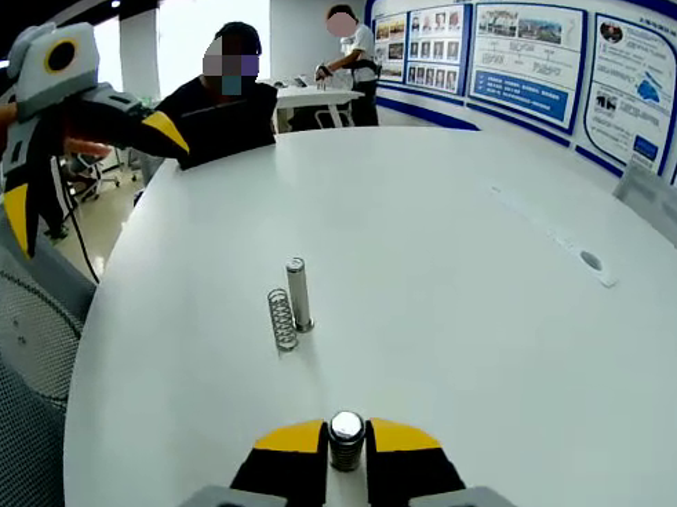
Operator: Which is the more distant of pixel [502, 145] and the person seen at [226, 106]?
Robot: Pixel [502, 145]
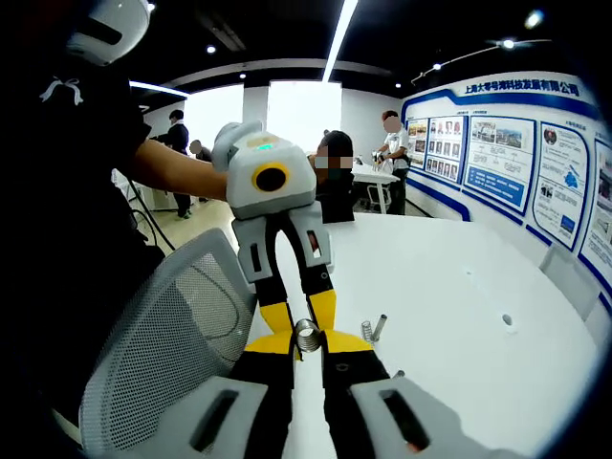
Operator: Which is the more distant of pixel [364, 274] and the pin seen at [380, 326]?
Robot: Pixel [364, 274]
